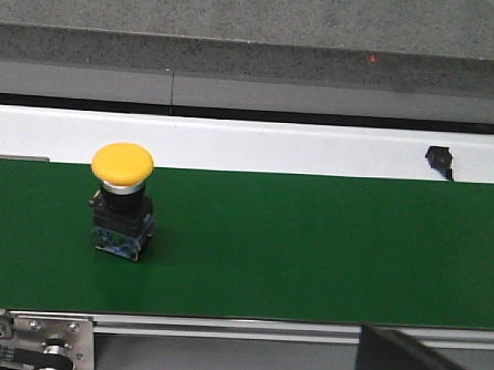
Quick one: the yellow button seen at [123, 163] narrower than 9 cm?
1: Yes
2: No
1
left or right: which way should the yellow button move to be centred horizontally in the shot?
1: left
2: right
2
